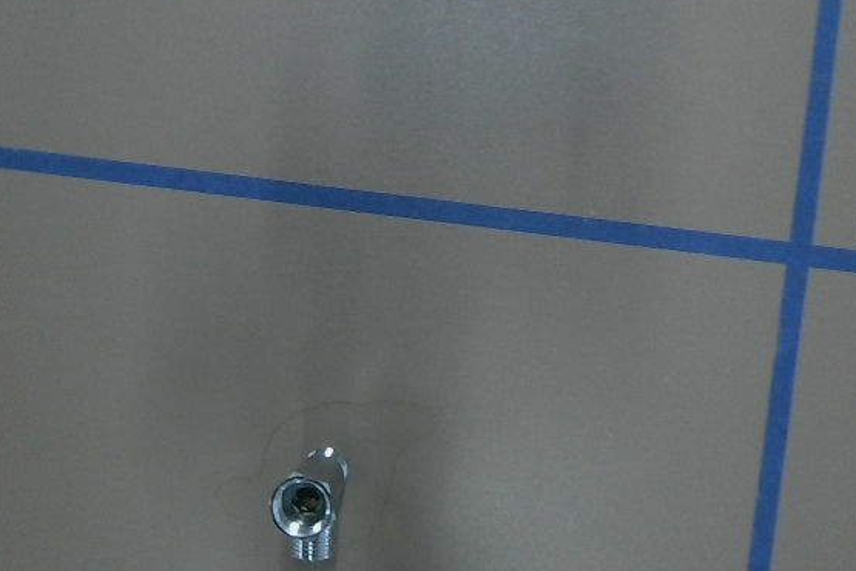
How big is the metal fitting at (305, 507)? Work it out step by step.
Actual size ≈ 4.9 cm
Endpoints: (296, 558), (315, 452)
Size in the image = √((315 − 296)² + (558 − 452)²) = 108 px
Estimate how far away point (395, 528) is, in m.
0.332
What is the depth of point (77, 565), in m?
0.339
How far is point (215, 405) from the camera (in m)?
0.334
